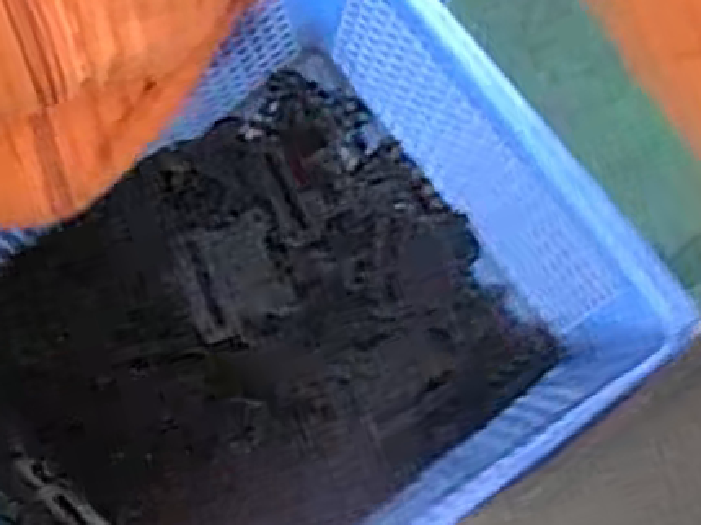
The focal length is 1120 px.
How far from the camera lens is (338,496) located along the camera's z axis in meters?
0.484

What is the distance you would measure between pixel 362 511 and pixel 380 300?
0.093 metres

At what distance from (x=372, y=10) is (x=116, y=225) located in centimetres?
14.4

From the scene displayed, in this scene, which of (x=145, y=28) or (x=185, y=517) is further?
(x=185, y=517)

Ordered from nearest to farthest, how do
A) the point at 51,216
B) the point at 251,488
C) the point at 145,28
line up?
the point at 145,28 → the point at 51,216 → the point at 251,488

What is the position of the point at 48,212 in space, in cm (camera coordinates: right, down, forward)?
(-10.7, -1.7, 39.2)

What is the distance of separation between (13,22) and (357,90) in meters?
0.278

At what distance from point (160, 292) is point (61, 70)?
0.675 ft

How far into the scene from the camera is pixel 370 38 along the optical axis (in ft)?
1.606

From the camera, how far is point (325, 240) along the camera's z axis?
0.497 meters

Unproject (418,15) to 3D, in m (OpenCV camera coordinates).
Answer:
(0.026, -0.096, 0.439)

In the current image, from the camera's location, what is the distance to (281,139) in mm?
508

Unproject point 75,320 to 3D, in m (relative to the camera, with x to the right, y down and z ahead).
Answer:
(-0.121, 0.026, 0.489)

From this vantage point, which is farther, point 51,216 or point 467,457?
point 467,457

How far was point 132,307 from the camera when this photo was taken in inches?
19.17

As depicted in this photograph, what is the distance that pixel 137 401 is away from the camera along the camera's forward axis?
1.593 ft

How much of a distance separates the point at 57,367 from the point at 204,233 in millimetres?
88

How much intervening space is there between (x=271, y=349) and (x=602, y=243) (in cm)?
15.0

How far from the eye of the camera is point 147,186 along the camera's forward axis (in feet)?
1.607

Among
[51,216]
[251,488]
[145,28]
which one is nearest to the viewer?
[145,28]

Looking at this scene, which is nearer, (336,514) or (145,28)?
(145,28)

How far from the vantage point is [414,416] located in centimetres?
49.4

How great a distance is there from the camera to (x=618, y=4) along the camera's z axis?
14.33 inches
